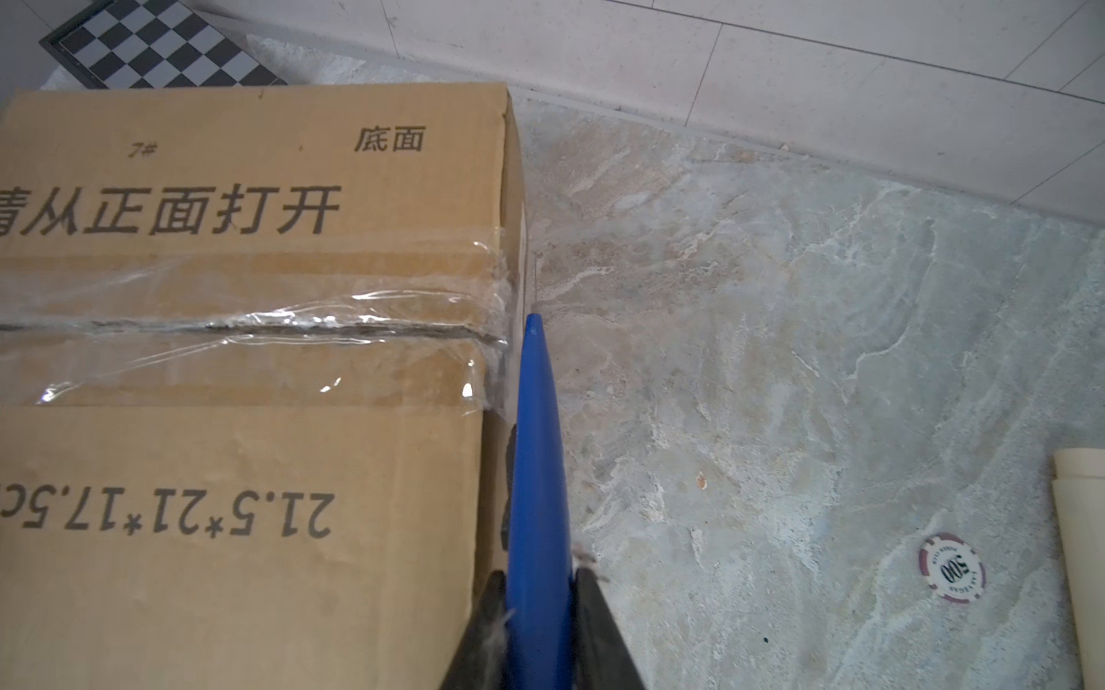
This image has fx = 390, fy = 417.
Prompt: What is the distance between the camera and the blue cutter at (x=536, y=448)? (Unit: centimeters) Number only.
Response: 10

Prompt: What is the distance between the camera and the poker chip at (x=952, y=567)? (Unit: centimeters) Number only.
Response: 27

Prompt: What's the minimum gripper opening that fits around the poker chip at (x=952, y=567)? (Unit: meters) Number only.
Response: 0.04

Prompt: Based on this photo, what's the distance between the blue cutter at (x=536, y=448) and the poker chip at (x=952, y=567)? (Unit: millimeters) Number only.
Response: 354

